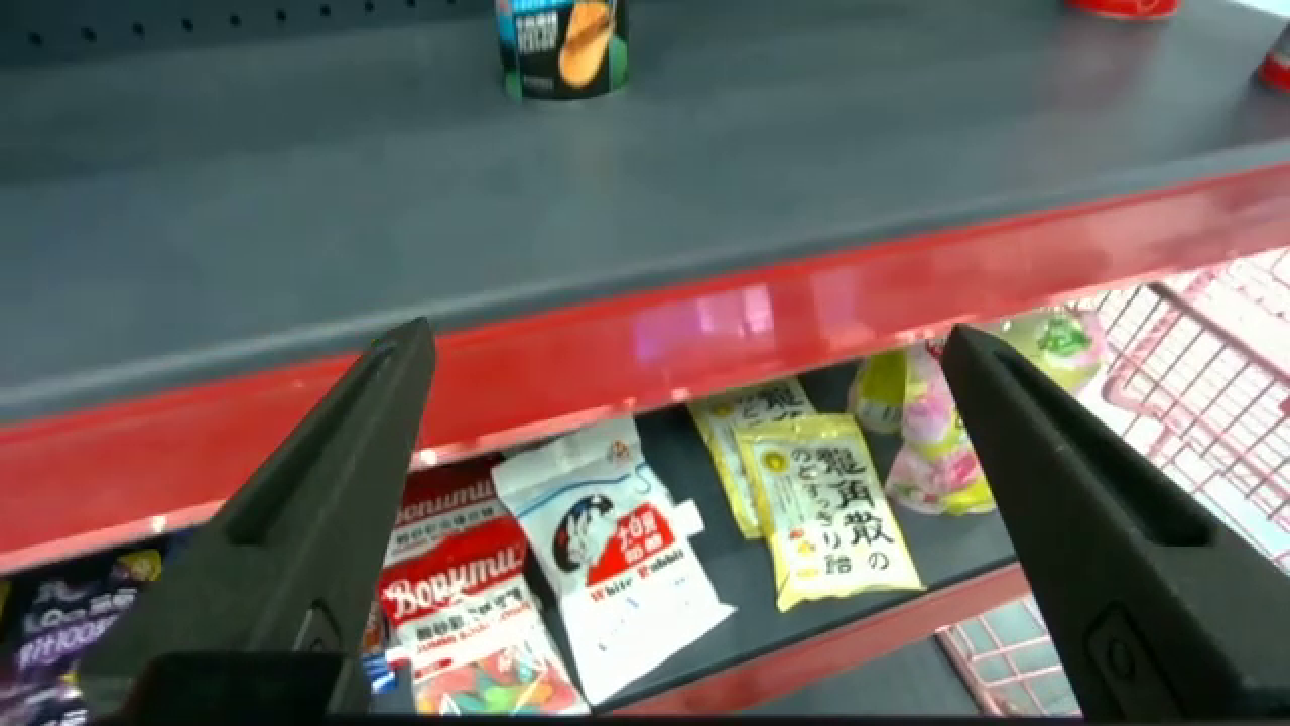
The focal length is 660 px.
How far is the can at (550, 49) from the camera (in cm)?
31.7
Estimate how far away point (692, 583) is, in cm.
56.6
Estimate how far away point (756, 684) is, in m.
0.56
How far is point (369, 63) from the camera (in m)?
0.37
